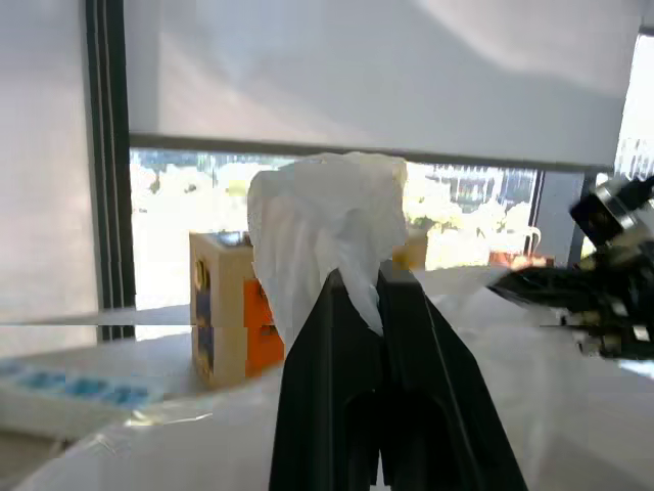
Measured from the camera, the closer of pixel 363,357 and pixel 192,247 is pixel 363,357.
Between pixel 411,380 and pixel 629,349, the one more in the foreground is pixel 411,380.
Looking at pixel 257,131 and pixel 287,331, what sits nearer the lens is pixel 287,331.
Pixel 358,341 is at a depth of 0.07 m.
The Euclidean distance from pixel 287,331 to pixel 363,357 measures 0.06 m.
